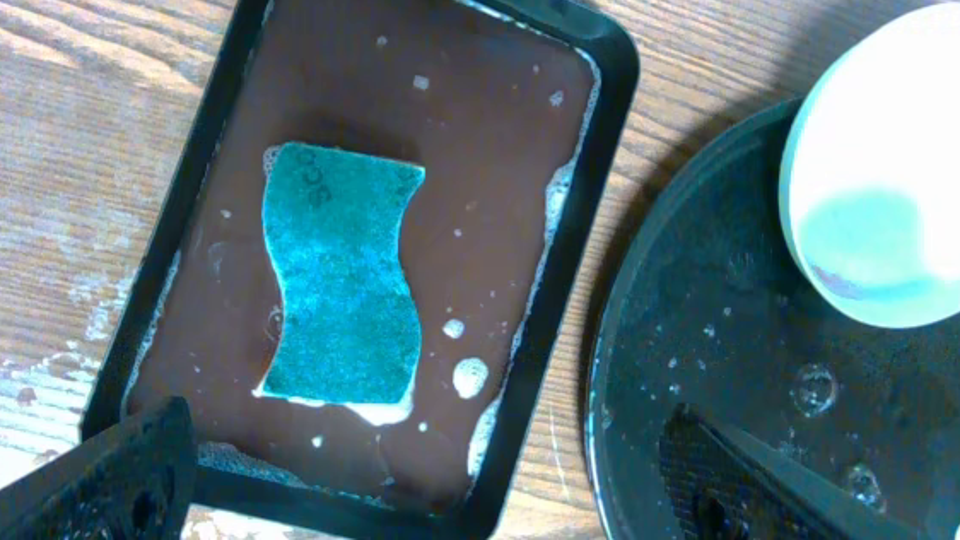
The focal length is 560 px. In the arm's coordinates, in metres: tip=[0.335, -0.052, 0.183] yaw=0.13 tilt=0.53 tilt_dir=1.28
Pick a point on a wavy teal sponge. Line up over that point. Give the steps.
Wavy teal sponge: pixel (340, 192)
Going straight down, the gripper lands at: (343, 315)
Offset right in the image ≈ -0.002 m
Offset up in the image ≈ 0.056 m
Image right, in the arm's axes = (cos(yaw), sin(yaw)) = (cos(0.13), sin(0.13)) = (0.992, 0.130)
Image up, in the arm's axes = (-sin(yaw), cos(yaw)) = (-0.130, 0.992)
Move = offset right × image right + offset up × image up = -0.002 × (0.992, 0.130) + 0.056 × (-0.130, 0.992) = (-0.009, 0.055) m
New position = tip + move = (0.335, -0.052) + (-0.009, 0.055) = (0.326, 0.003) m
Length of the move = √((-0.009)² + 0.055²) = 0.056 m
Lined up before moving (within 0.02 m)? 0.056 ≥ 0.02, so no
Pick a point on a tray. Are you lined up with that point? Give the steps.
Tray: pixel (298, 506)
Going straight down, the gripper lands at: (343, 315)
Offset right in the image ≈ -0.018 m
Offset up in the image ≈ -0.091 m
Image right, in the arm's axes = (cos(yaw), sin(yaw)) = (cos(0.13), sin(0.13)) = (0.992, 0.130)
Image up, in the arm's axes = (-sin(yaw), cos(yaw)) = (-0.130, 0.992)
Move = offset right × image right + offset up × image up = -0.018 × (0.992, 0.130) + (-0.091) × (-0.130, 0.992) = (-0.006, -0.093) m
New position = tip + move = (0.335, -0.052) + (-0.006, -0.093) = (0.329, -0.145) m
Length of the move = √((-0.006)² + (-0.093)²) = 0.093 m
Lined up (within 0.02 m)? 0.093 ≥ 0.02, so no
